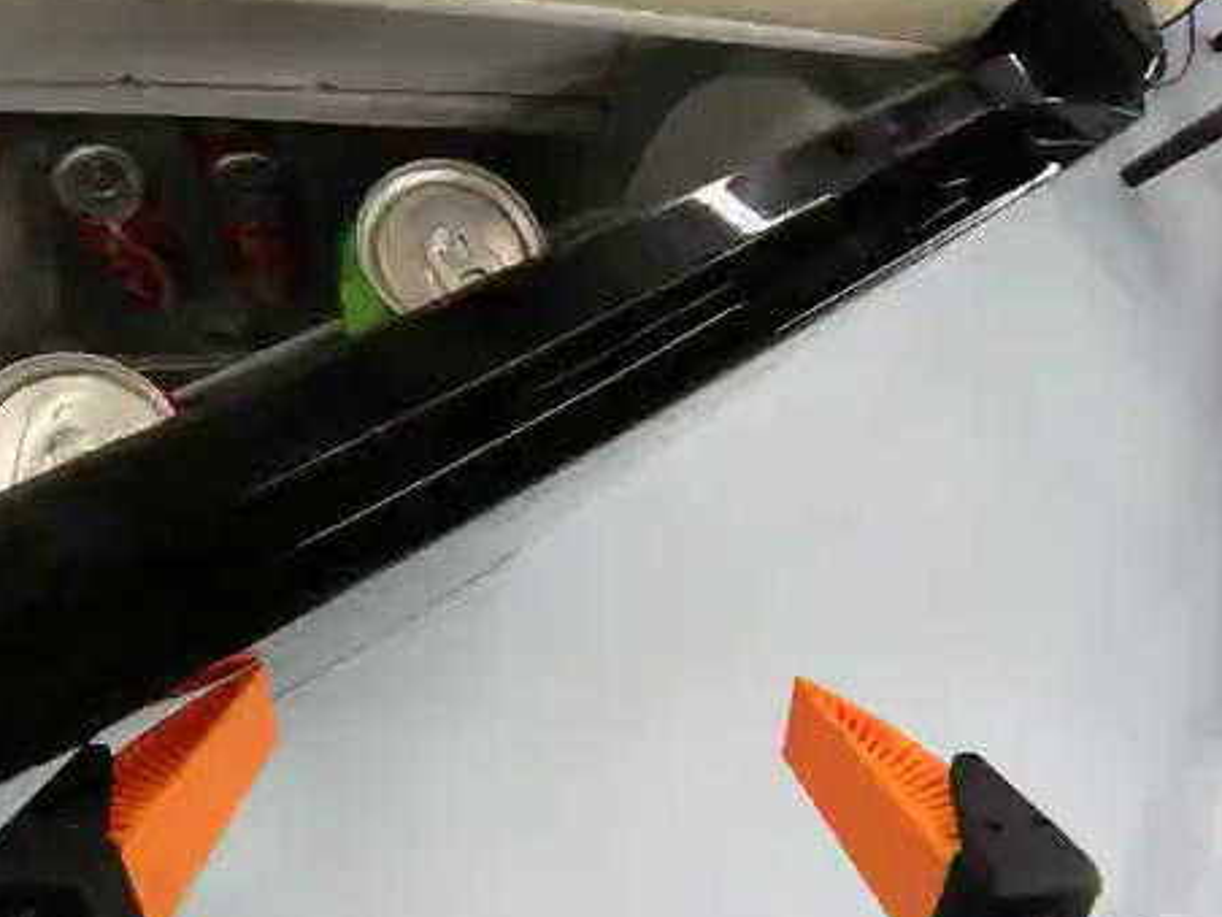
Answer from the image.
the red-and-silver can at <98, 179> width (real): 4.7 cm.
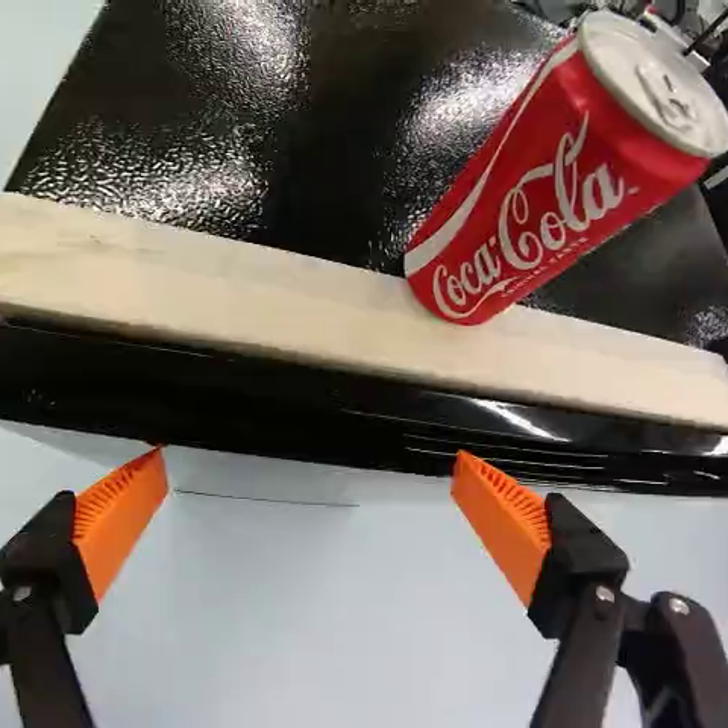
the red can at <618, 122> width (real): 5.7 cm.
